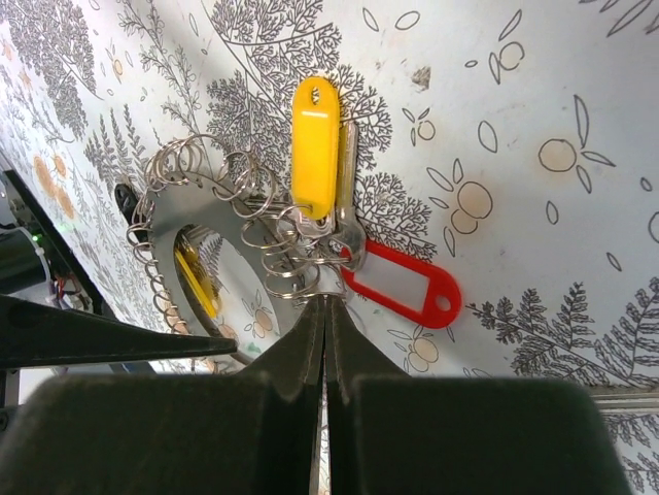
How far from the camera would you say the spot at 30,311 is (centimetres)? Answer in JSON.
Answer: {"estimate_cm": 12.0}
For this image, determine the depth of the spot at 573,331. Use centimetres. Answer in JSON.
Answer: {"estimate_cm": 11.1}
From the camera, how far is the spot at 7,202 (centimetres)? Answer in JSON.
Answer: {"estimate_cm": 47.1}
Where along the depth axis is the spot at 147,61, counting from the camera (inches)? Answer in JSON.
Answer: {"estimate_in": 7.7}
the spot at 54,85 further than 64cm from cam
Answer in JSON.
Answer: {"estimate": false}
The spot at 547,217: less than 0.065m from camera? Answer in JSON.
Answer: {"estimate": false}
